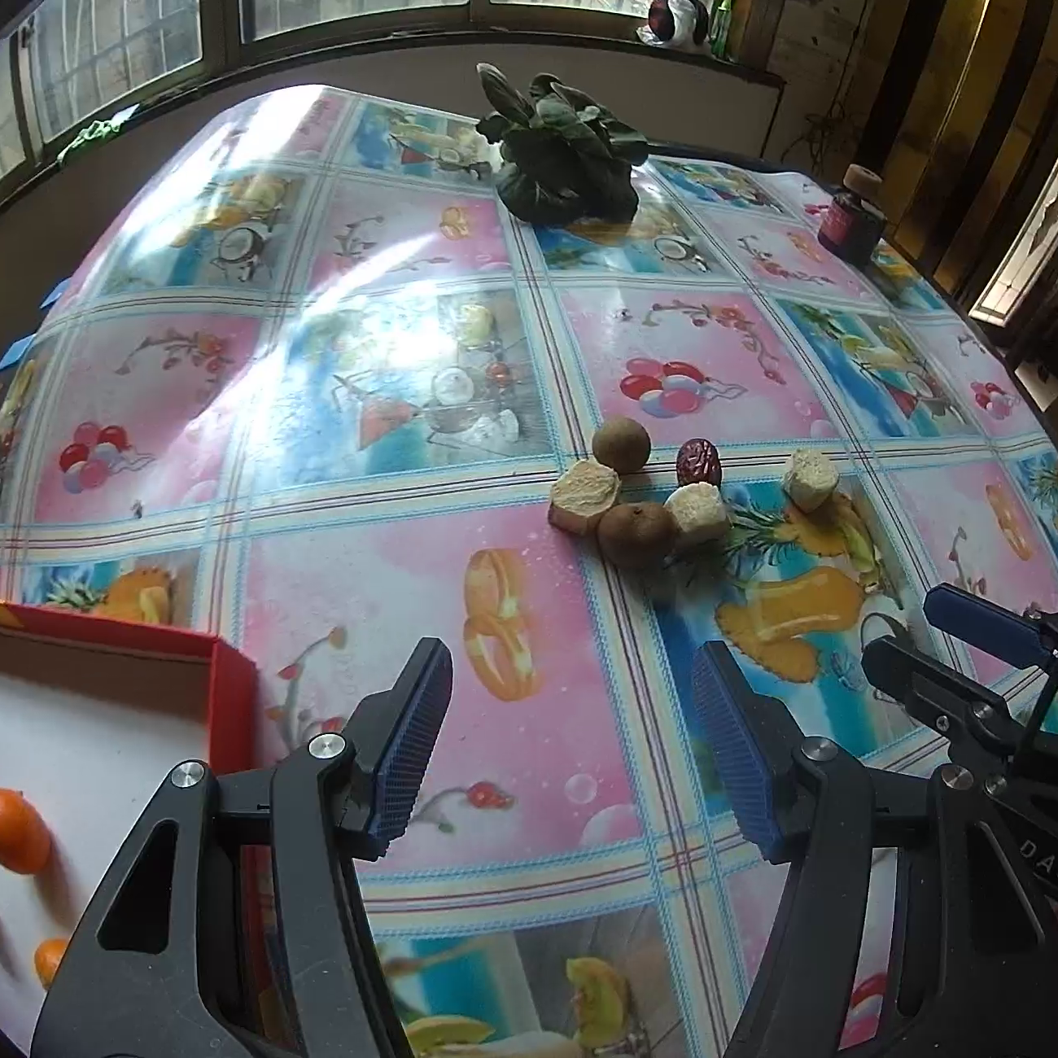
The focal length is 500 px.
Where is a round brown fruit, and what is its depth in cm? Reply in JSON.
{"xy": [623, 446], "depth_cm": 18.8}
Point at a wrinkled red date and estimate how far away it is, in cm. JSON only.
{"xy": [696, 461], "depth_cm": 18.8}
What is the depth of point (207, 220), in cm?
21.7
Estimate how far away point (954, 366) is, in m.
0.304
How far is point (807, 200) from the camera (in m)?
0.436
